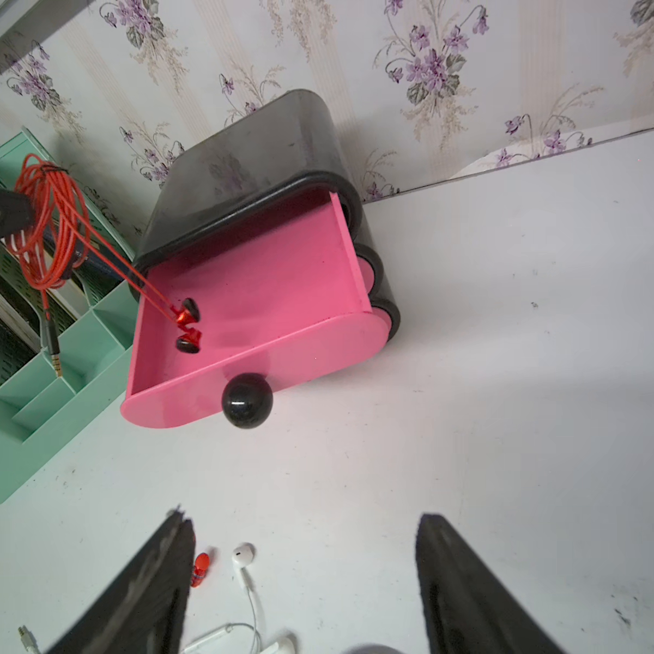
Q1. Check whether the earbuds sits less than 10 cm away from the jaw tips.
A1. No

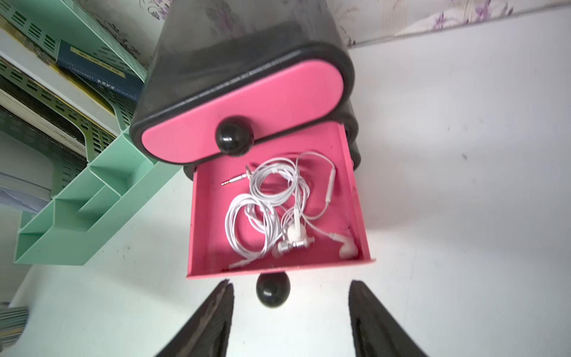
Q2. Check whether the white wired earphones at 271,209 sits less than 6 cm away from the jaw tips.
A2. No

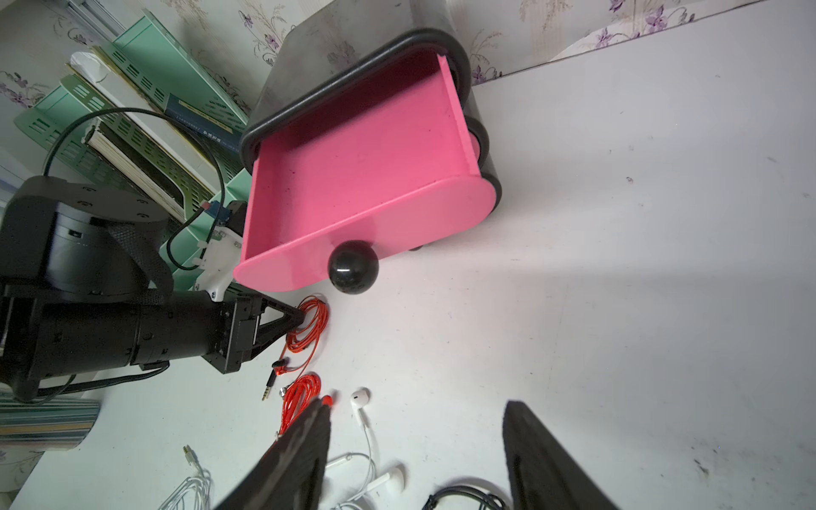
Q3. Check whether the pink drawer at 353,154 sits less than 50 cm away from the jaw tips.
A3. Yes

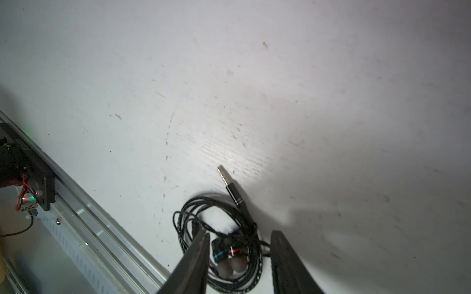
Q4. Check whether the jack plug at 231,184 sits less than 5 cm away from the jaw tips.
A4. Yes

